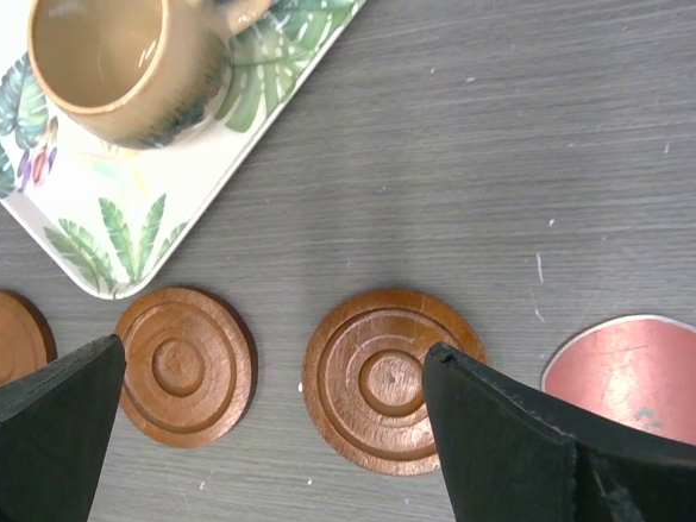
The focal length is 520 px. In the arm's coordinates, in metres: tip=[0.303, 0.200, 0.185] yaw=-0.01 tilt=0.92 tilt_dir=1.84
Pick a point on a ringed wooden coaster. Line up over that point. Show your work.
Ringed wooden coaster: at (380, 332)
Where the gripper would land: (369, 321)
Offset right in the image ≈ 0.005 m
Offset up in the image ≈ -0.006 m
Image right, in the arm's axes = (cos(yaw), sin(yaw)) = (cos(-0.01), sin(-0.01)) = (1.000, -0.010)
Image up, in the arm's axes = (-sin(yaw), cos(yaw)) = (0.010, 1.000)
Move = offset right · image right + offset up · image up = 0.005 · (1.000, -0.010) + (-0.006) · (0.010, 1.000) = (0.005, -0.006) m
Target = tip + move = (0.303, 0.200) + (0.005, -0.006) = (0.308, 0.194) m
Length of the move = √(0.005² + (-0.006)²) = 0.008 m
Already lined up (within 0.02 m)? 0.008 < 0.02, so yes
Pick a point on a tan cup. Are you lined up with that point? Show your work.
Tan cup: at (130, 56)
Where the gripper would land: (369, 321)
Offset right in the image ≈ -0.144 m
Offset up in the image ≈ 0.166 m
Image right, in the arm's axes = (cos(yaw), sin(yaw)) = (cos(-0.01), sin(-0.01)) = (1.000, -0.010)
Image up, in the arm's axes = (-sin(yaw), cos(yaw)) = (0.010, 1.000)
Move = offset right · image right + offset up · image up = -0.144 · (1.000, -0.010) + 0.166 · (0.010, 1.000) = (-0.142, 0.167) m
Target = tip + move = (0.303, 0.200) + (-0.142, 0.167) = (0.161, 0.367) m
Length of the move = √((-0.142)² + 0.167²) = 0.219 m
Lined up (within 0.02 m)? 0.219 ≥ 0.02, so no
